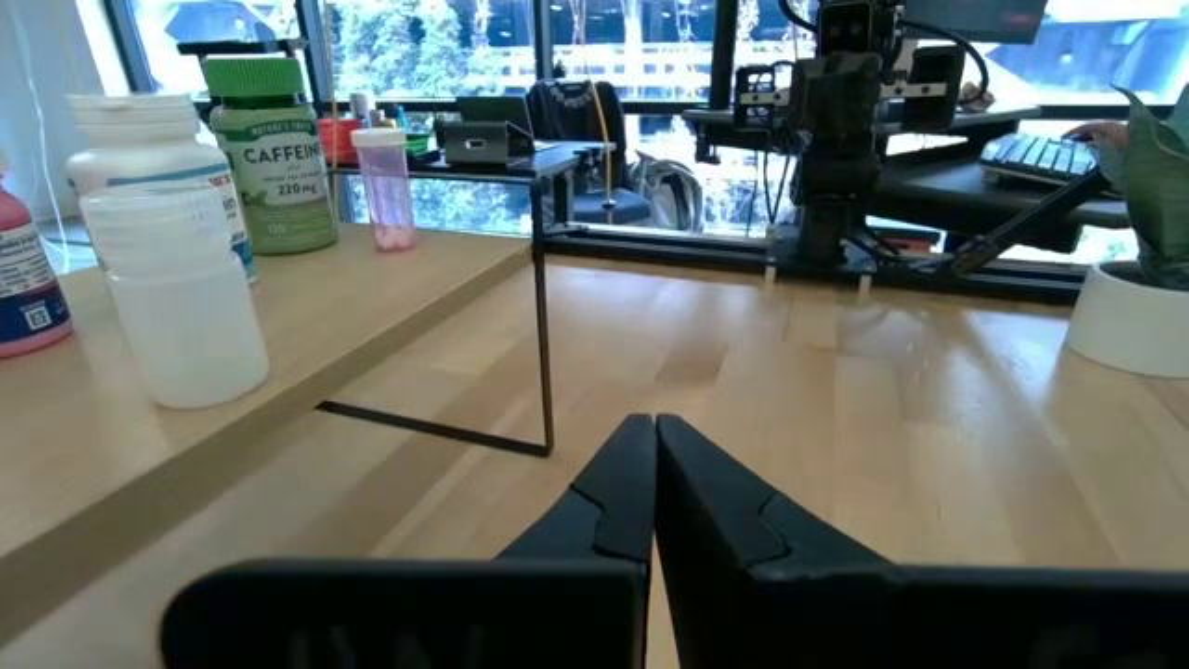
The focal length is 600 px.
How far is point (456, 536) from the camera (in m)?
0.338
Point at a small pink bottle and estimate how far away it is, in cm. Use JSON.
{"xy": [34, 314], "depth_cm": 21.5}
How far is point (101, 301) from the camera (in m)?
0.268
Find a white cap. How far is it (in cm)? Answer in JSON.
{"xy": [368, 138], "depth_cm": 30.0}
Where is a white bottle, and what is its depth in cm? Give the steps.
Position in the image: (155, 222)
Endpoints: (146, 185), (211, 404)
Size in the image = √((211 − 146)² + (404 − 185)²) = 228 px
Physical size ≈ 6.6 cm
Distance = focal length × physical size / size in the image = 600 × 6.6 / 228 = 17.4 cm
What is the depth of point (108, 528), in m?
0.147
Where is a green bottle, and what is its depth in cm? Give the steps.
Position in the image: (262, 119)
Endpoints: (251, 58), (288, 253)
Size in the image = √((288 − 251)² + (253 − 58)²) = 198 px
Physical size ≈ 9.7 cm
Distance = focal length × physical size / size in the image = 600 × 9.7 / 198 = 29.4 cm
